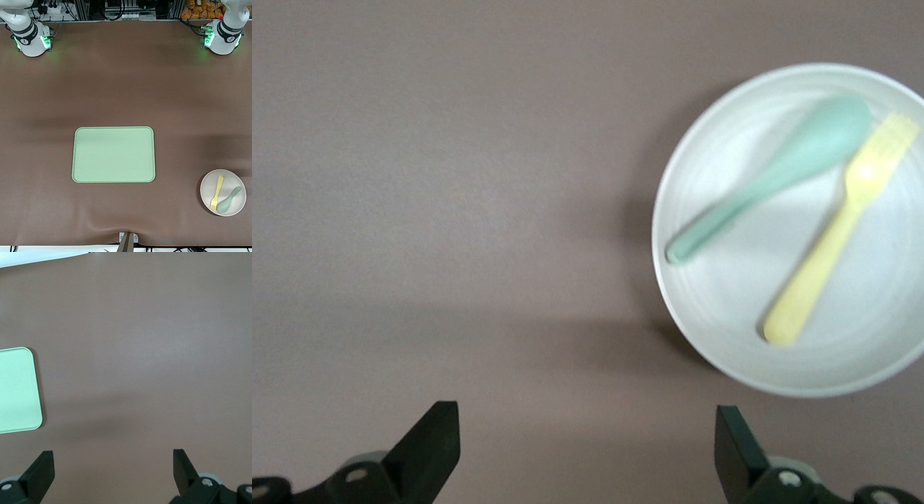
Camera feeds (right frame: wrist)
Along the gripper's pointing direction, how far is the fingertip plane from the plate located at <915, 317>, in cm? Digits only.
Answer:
11.8
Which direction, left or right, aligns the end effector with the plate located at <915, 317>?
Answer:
right
